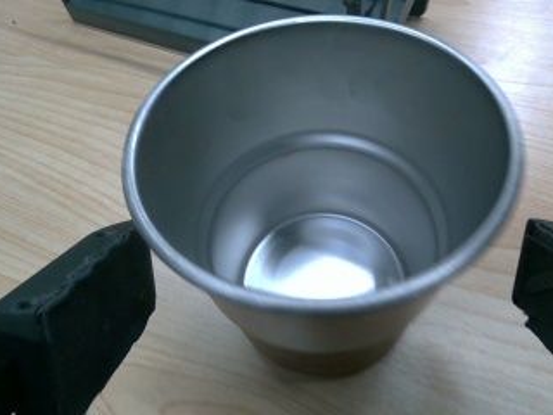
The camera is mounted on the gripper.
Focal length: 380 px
distance camera the spot at (379,265)
[centimetres] Answer: I'd estimate 14 centimeters.
Estimate the camera's range to the spot at (121,369). [centimetres] Answer: Somewhere near 14 centimeters.
Is the spot at (432,175) further away from the camera than the spot at (292,329)? (Y/N) Answer: Y
Depth to the spot at (30,230), please. [centimetres] Answer: About 18 centimeters.
Estimate depth: the spot at (220,227). [centimetres] Answer: Maybe 13 centimeters.
Calculate the distance from the spot at (220,227) to the spot at (379,265). [centimetres] Answer: I'd say 6 centimeters.
i need the depth for the spot at (540,199)
[centimetres] Answer: It's roughly 15 centimeters from the lens.
